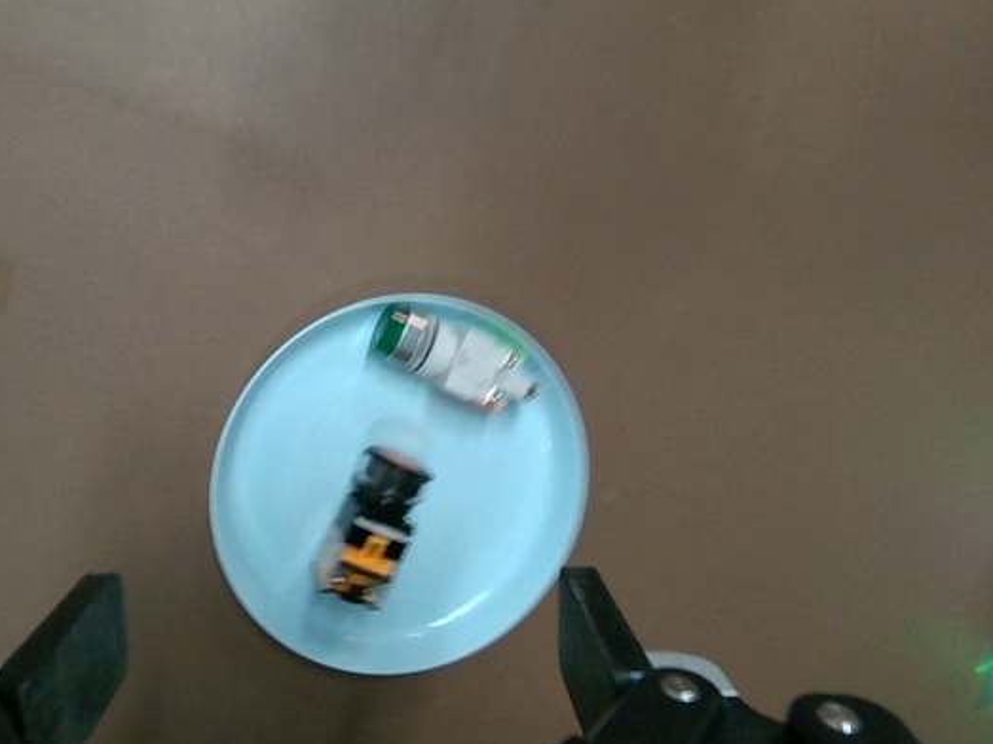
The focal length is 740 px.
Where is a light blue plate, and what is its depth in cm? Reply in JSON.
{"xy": [264, 414], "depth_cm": 34.6}
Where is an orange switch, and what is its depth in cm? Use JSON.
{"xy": [378, 530], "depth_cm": 33.2}
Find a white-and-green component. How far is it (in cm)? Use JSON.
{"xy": [449, 357], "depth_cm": 33.7}
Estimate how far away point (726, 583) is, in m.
0.42
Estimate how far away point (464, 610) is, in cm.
37.6
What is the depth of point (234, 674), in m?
0.35
